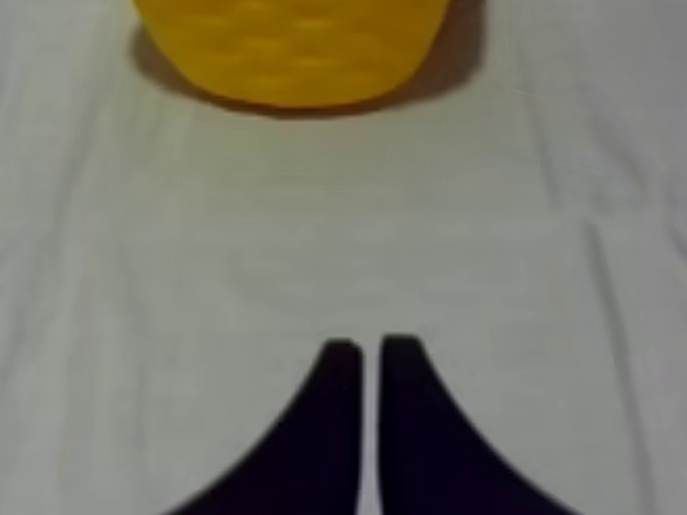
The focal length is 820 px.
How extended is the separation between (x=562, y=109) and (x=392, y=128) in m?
0.09

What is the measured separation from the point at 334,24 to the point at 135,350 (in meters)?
0.16

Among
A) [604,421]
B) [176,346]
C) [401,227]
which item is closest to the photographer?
[604,421]

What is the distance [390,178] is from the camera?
0.36 metres

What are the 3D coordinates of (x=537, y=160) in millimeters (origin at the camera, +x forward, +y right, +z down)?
(365, 89, -45)

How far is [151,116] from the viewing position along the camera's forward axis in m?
0.39

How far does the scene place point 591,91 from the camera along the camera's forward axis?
39.3cm

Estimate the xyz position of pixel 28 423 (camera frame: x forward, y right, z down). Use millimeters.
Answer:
(289, -120, 64)

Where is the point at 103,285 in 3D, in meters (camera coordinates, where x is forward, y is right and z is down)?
(0.328, -0.100, 0.012)

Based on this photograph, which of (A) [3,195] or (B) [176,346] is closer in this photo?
(B) [176,346]

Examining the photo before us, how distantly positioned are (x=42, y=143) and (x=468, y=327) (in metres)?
0.23

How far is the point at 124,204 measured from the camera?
1.172 ft

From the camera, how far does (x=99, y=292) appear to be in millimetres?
326

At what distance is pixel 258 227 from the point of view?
345 millimetres

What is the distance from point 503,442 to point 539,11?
0.875 ft

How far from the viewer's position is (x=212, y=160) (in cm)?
37.2

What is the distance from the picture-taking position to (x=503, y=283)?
32.2 centimetres

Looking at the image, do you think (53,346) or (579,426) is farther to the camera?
(53,346)

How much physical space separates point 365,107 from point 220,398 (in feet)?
0.55

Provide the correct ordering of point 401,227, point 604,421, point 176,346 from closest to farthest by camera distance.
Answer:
1. point 604,421
2. point 176,346
3. point 401,227

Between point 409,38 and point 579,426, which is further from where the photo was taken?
point 409,38

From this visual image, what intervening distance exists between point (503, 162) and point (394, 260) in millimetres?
76

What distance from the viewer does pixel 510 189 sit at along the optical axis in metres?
0.35
